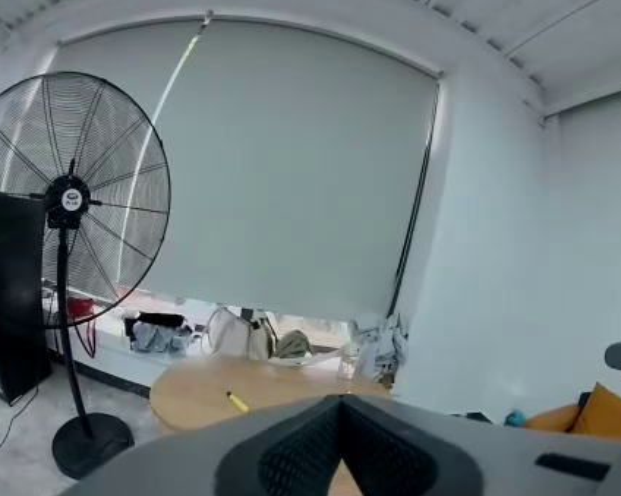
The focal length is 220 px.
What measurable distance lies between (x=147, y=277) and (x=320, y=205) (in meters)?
1.107

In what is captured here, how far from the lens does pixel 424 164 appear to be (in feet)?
4.566

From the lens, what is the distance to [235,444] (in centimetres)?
5.6

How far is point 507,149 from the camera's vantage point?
3.867 ft

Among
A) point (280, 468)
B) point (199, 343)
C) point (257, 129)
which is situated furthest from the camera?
point (257, 129)

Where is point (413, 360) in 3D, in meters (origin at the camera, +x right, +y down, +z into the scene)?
(0.607, 0.656, 1.102)

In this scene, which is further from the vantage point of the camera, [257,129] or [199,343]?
[257,129]

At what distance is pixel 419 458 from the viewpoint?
45 mm

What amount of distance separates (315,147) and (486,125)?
1.159m

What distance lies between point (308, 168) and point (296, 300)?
2.578 feet

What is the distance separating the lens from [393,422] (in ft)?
0.216

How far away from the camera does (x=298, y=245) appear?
51.38 inches

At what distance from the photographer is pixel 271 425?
0.069 m

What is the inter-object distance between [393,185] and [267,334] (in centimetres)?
118.0

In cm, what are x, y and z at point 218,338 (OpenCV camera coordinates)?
(-48.1, 45.0, 104.5)

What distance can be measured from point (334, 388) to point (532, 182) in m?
1.972

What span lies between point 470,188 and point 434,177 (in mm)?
234

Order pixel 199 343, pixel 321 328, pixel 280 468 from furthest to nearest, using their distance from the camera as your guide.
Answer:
pixel 321 328, pixel 199 343, pixel 280 468

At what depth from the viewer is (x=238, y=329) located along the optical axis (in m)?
1.035

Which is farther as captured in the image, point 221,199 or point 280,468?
point 221,199

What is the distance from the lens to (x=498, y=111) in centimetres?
117.8

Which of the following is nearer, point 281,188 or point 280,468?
point 280,468

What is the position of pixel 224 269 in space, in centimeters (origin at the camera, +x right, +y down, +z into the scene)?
(-49.3, 11.6, 124.7)
